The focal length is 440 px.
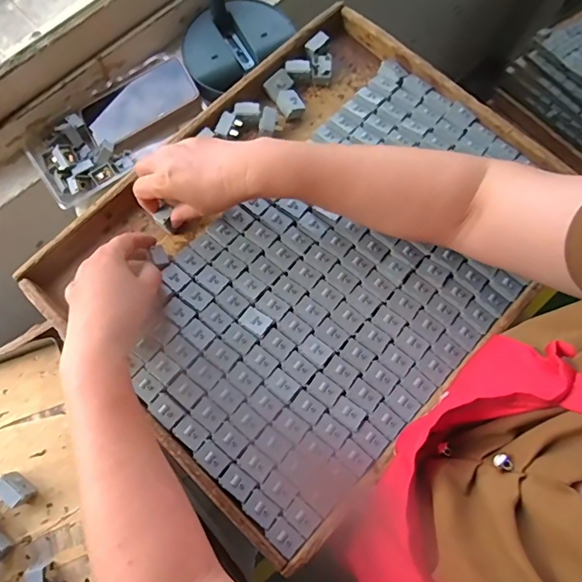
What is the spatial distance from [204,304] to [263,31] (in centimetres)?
42.8

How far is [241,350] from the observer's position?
1.413 ft

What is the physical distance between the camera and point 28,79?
55.5cm

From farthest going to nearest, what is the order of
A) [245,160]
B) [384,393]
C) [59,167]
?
[59,167]
[384,393]
[245,160]

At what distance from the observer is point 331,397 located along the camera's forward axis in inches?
16.49

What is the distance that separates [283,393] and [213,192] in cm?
19.9

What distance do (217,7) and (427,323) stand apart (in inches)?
20.63

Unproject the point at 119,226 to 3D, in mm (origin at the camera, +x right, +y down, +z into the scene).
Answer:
(-190, -71, 486)

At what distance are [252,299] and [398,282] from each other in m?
0.150

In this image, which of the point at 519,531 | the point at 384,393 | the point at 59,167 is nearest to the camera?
the point at 519,531

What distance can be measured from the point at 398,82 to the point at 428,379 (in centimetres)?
34.4

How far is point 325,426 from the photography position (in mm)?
411

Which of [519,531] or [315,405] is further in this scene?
[315,405]

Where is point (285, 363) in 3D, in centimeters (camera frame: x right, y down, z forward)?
(-0.5, 7.1, 42.7)

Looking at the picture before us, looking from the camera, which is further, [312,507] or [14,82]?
[14,82]

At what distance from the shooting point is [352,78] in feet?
1.787

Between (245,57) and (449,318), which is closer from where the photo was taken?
(449,318)

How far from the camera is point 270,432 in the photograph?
413 millimetres

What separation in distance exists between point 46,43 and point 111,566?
58.4 centimetres

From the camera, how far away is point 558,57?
1030mm

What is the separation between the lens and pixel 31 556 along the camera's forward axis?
1.336ft

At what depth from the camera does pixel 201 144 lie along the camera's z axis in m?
0.413

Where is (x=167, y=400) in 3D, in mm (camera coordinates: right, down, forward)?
(-119, 105, 421)
